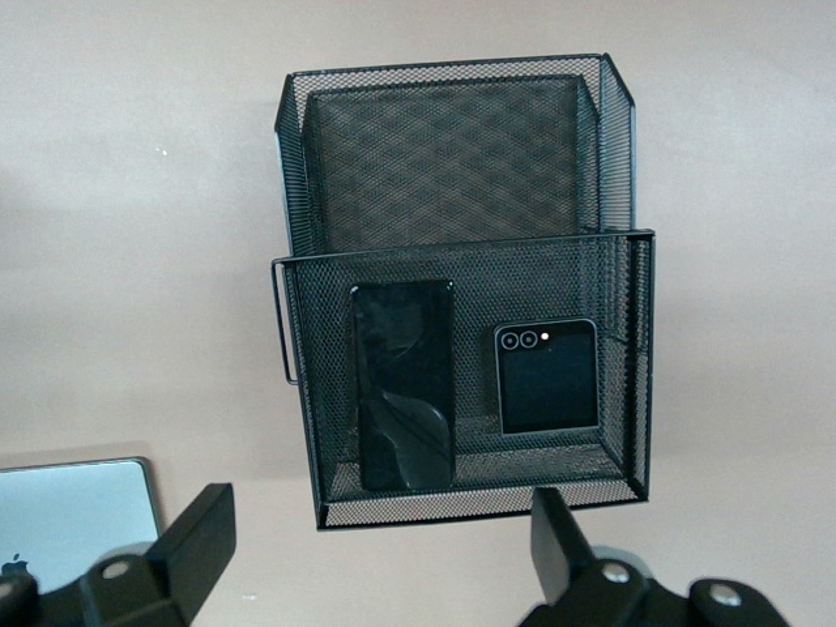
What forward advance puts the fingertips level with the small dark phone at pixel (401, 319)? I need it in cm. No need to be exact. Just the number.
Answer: 19
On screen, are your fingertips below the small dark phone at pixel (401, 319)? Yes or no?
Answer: yes
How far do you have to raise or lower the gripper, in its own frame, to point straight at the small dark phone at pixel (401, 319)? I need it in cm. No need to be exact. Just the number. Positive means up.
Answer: 4
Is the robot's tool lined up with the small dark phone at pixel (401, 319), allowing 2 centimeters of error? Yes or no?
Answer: no
